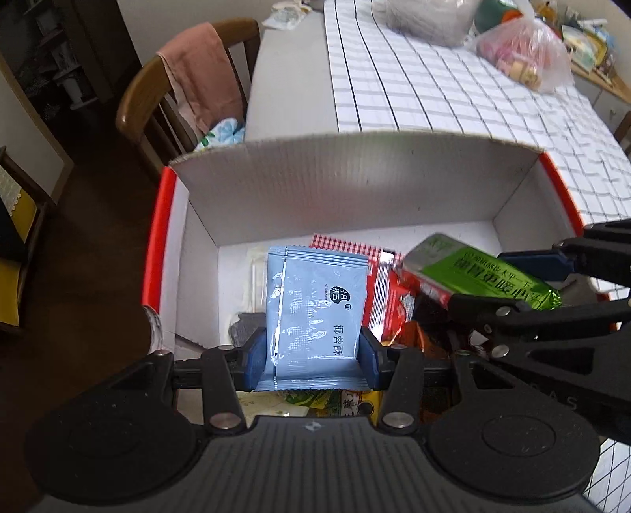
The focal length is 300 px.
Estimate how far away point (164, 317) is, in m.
0.136
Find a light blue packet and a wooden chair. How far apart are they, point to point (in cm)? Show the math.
Light blue packet: at (316, 308), depth ~ 15.0 cm
Wooden chair: at (148, 90), depth ~ 40.9 cm
Offset in the image plane ~ 45.0 cm
Depth offset = 40.9 - 15.0 = 25.9 cm
Total distance = sqrt(offset in the image plane**2 + depth offset**2) = sqrt(45.0**2 + 25.9**2) = 51.9 cm
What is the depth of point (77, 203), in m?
1.256
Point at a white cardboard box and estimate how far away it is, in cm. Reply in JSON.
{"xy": [355, 190], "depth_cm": 21.2}
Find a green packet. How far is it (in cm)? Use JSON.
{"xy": [485, 276], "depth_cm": 15.4}
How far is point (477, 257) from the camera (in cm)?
17.0
